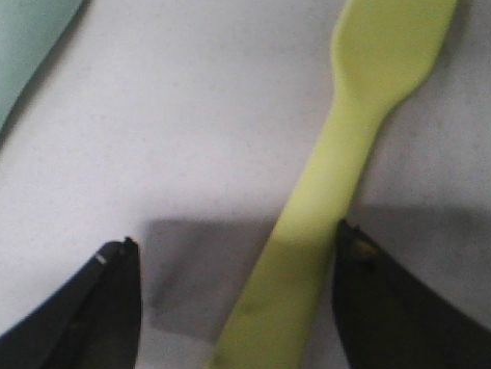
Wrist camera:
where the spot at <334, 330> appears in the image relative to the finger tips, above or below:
below
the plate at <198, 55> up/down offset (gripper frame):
0.042 m up
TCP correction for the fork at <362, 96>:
0.030 m to the right, then 0.036 m up
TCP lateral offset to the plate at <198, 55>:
0.010 m to the left
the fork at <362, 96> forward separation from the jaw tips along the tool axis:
0.022 m
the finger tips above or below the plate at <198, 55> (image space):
below
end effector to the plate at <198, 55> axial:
0.040 m
